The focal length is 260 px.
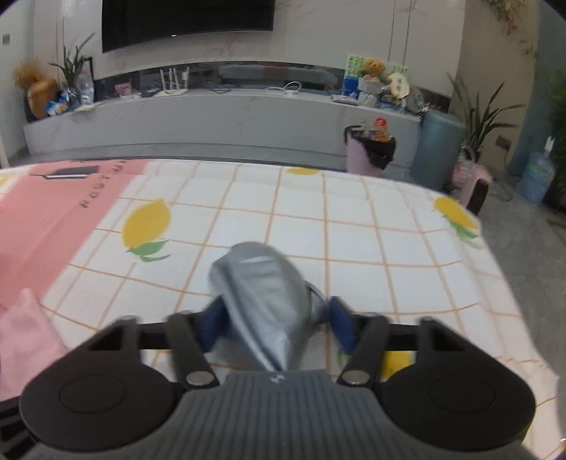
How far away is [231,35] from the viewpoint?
47.07 inches

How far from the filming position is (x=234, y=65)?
4.387 feet

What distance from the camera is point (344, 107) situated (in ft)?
3.993

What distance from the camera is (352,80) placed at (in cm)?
129.8

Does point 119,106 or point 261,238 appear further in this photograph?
point 119,106

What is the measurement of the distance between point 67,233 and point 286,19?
1559mm

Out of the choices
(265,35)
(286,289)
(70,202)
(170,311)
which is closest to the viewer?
(286,289)

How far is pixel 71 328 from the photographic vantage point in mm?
128

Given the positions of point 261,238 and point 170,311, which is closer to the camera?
point 170,311

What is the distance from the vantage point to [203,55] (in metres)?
1.283

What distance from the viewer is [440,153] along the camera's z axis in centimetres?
109.9

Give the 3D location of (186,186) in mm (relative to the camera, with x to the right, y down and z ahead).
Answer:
(-94, -54, 257)

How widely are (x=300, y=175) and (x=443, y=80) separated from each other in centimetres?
165.0

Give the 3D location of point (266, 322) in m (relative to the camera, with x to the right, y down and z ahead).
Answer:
(-0.005, 0.033, 0.102)

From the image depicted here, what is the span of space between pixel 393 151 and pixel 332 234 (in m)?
1.016

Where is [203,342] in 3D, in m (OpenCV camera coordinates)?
(-0.026, 0.036, 0.085)

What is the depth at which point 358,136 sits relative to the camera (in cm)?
103.2

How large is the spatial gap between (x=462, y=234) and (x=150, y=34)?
70.30 inches

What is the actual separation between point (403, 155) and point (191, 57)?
54.57 inches

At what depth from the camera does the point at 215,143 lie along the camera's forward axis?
4.621 feet

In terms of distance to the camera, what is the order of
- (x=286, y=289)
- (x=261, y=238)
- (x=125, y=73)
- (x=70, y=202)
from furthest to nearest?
(x=125, y=73) → (x=70, y=202) → (x=261, y=238) → (x=286, y=289)

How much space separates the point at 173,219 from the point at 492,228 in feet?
4.521

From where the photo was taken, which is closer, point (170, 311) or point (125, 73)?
point (170, 311)
